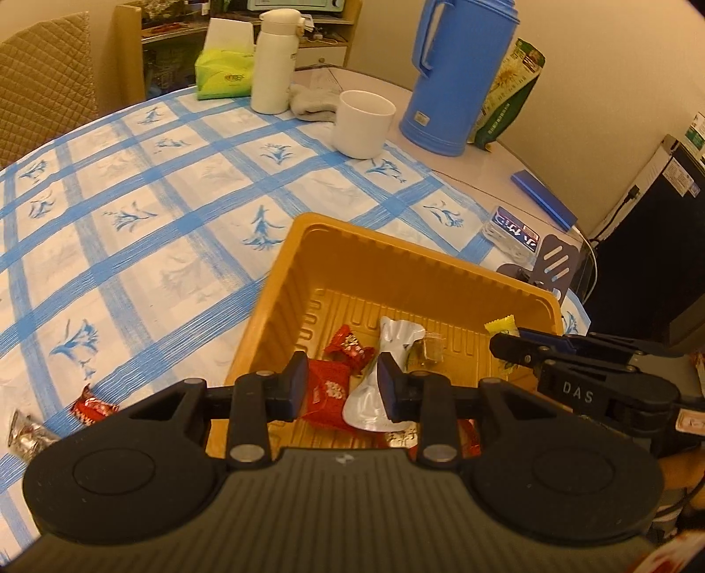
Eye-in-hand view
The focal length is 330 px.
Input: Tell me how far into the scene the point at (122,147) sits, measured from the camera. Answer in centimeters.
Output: Approximately 38.6 cm
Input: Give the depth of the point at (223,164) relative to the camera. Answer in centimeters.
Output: Approximately 39.9 cm
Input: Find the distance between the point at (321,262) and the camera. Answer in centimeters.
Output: Approximately 29.5 cm
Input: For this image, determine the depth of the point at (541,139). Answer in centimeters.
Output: Approximately 85.8 cm
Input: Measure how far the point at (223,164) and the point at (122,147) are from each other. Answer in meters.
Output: Approximately 0.181 m
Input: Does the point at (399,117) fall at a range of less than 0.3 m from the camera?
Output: No
